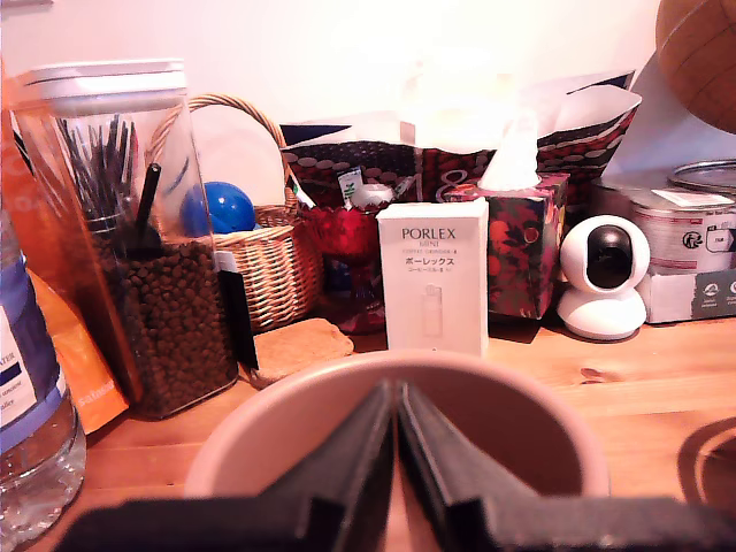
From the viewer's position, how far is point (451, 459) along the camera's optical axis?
8.9 cm

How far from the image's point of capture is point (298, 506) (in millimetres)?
57

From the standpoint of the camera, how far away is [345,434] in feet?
0.329

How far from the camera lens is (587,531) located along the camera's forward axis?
0.052 metres

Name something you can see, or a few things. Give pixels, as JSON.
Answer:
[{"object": "wooden table", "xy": [644, 381]}, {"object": "round pinkish bowl", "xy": [286, 407]}, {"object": "white PORLEX box", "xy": [435, 276]}, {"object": "wicker basket", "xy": [271, 260]}]

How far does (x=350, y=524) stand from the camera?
0.252 feet

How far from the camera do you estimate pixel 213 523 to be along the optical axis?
55 millimetres

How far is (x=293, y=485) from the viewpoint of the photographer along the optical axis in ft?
0.271

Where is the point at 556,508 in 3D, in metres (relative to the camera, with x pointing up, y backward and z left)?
(-0.025, -0.055, -0.019)

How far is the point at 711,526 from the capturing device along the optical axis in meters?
0.052

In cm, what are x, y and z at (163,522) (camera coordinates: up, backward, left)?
(-2.6, -5.6, 2.2)
